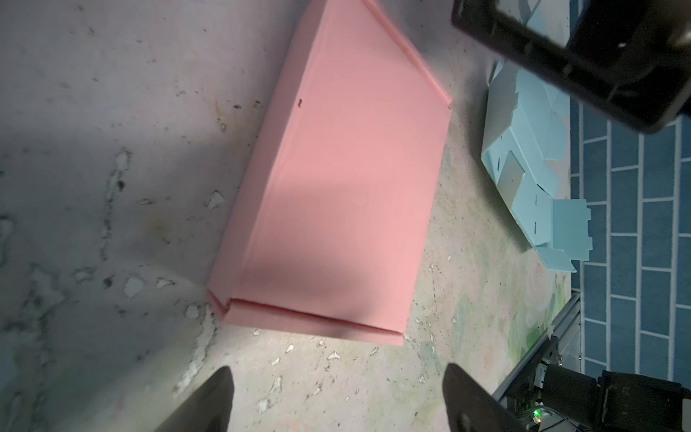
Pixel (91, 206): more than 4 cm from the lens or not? Yes.
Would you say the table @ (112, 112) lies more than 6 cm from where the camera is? Yes.
